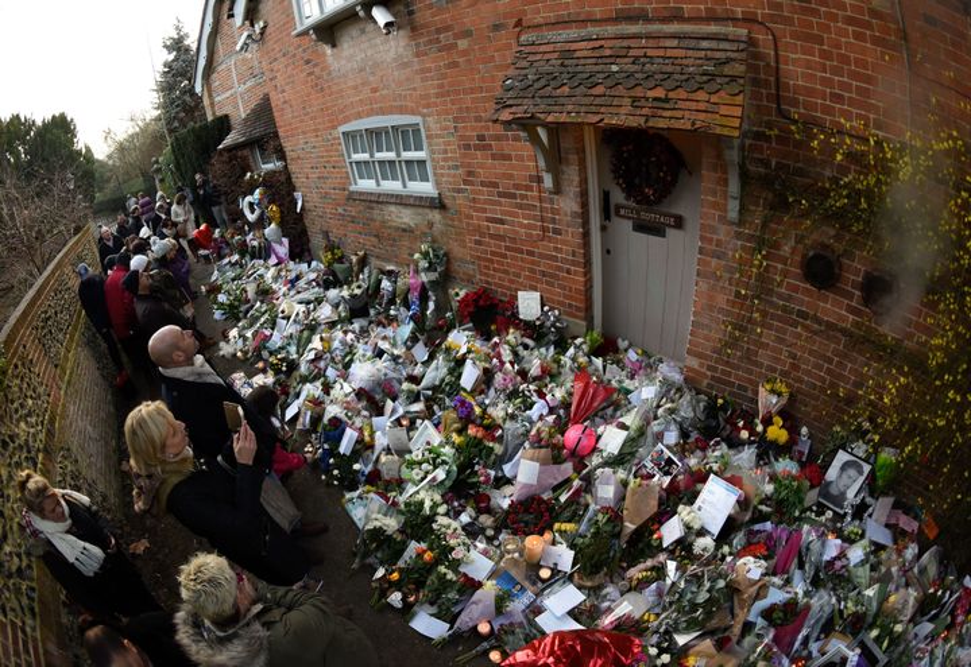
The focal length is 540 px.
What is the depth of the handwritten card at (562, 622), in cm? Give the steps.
Endpoints: (534, 618), (583, 627)
Real size ≈ 31.6 cm
Size in the image = √((583 − 534)² + (627 − 618)²) = 50 px
Distance from the camera = focal length × real size ÷ size in the image = 540 × 31.6 ÷ 50 = 341.3 cm
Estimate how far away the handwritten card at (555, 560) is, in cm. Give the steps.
Endpoints: (543, 552), (573, 562)
Real size ≈ 21.9 cm
Size in the image = √((573 − 543)² + (562 − 552)²) = 32 px
Distance from the camera = focal length × real size ÷ size in the image = 540 × 21.9 ÷ 32 = 369.6 cm
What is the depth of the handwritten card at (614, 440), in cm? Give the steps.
Endpoints: (618, 427), (604, 454)
Real size ≈ 24.2 cm
Size in the image = √((618 − 604)² + (454 − 427)²) = 30 px
Distance from the camera = focal length × real size ÷ size in the image = 540 × 24.2 ÷ 30 = 435.6 cm
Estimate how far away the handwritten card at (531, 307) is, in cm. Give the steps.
Endpoints: (529, 290), (529, 321)
Real size ≈ 32.8 cm
Size in the image = 321 − 290 = 31 px
Distance from the camera = focal length × real size ÷ size in the image = 540 × 32.8 ÷ 31 = 571.4 cm
